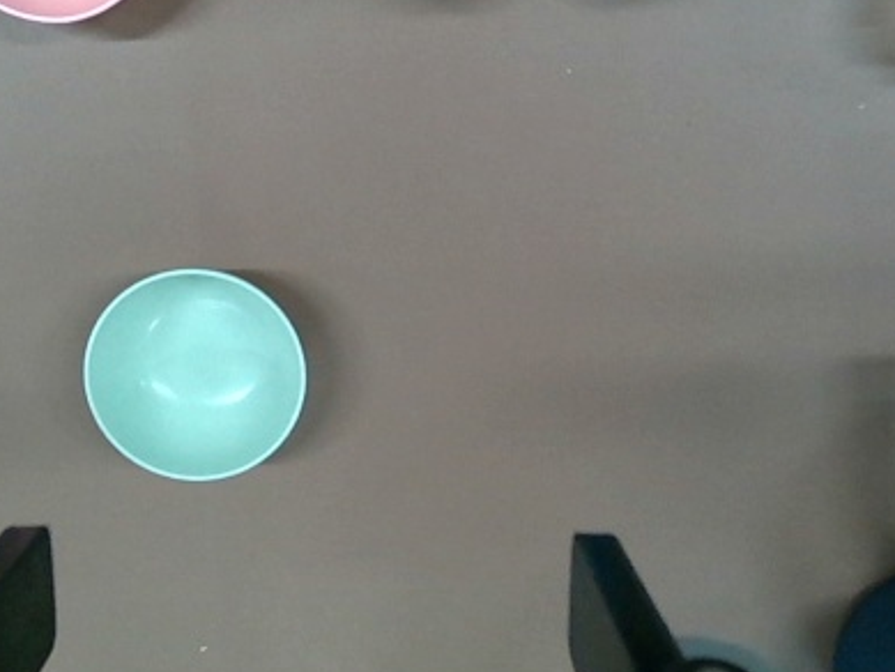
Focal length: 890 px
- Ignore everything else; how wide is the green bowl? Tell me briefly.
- The green bowl measures 13.6 centimeters across.
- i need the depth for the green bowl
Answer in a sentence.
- The camera's distance to the green bowl comes out to 59.1 centimeters.
